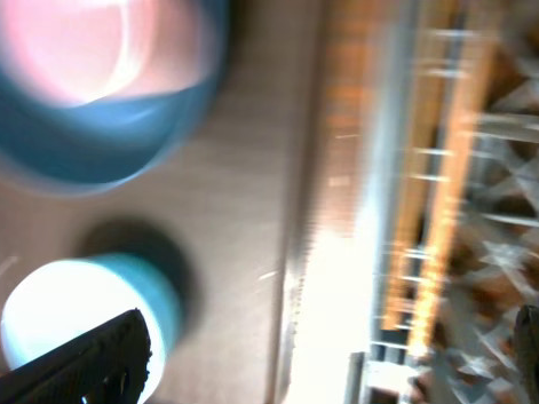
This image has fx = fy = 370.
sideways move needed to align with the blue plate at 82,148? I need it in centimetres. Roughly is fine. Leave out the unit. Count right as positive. -17
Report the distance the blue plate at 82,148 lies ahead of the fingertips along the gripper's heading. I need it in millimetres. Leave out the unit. 182
